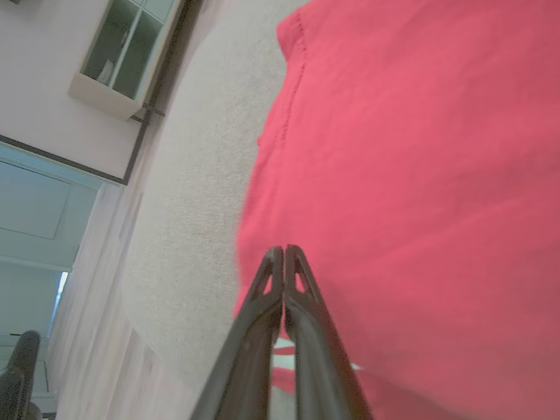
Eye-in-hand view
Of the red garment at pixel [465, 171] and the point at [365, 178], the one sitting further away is the point at [365, 178].
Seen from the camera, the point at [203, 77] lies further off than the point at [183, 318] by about 124 millimetres.
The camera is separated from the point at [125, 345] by 1129 millimetres.
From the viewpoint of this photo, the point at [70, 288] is 2248 millimetres away.
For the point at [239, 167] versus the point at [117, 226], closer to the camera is the point at [239, 167].
